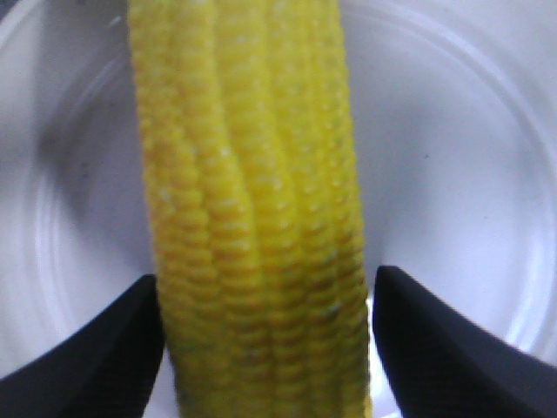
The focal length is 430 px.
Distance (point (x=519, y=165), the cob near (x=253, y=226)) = 88 millimetres
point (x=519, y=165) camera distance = 126 millimetres
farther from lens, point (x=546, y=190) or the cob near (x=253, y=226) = Point (x=546, y=190)
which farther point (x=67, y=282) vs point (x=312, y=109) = Point (x=67, y=282)
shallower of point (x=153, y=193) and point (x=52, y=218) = Point (x=153, y=193)
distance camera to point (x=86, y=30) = 116 millimetres
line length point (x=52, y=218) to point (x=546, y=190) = 147 millimetres
